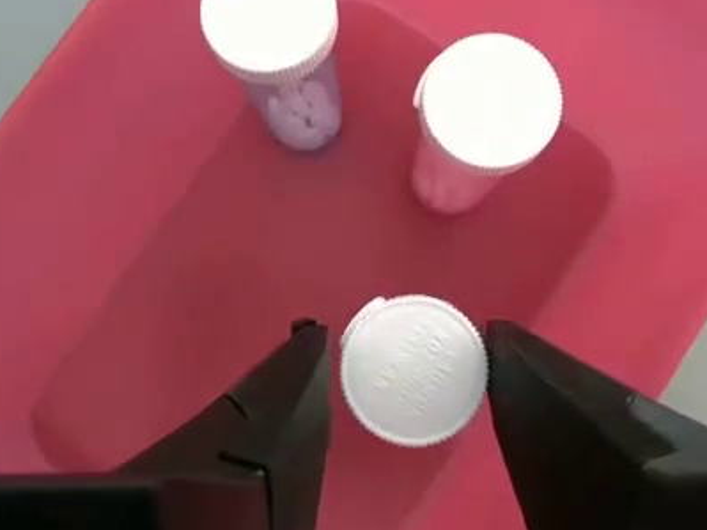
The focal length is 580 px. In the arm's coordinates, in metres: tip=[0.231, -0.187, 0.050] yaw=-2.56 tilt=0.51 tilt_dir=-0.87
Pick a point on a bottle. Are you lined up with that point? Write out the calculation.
Bottle: at (411, 373)
Spot straight below the gripper: (424, 357)
Error right in the picture ≈ -0.002 m
Error up in the picture ≈ -0.002 m
Picture right, in the arm's axes = (cos(yaw), sin(yaw)) = (cos(-2.56), sin(-2.56)) = (-0.836, -0.549)
Picture up, in the arm's axes = (-sin(yaw), cos(yaw)) = (0.549, -0.836)
Move = error right × picture right + error up × picture up = -0.002 × (-0.836, -0.549) + (-0.002) × (0.549, -0.836) = (0.001, 0.003) m
Goal = tip + move = (0.231, -0.187) + (0.001, 0.003) = (0.232, -0.184) m
Distance to move = √(0.001² + 0.003²) = 0.003 m
Lined up (within 0.02 m)? 0.003 < 0.02, so yes
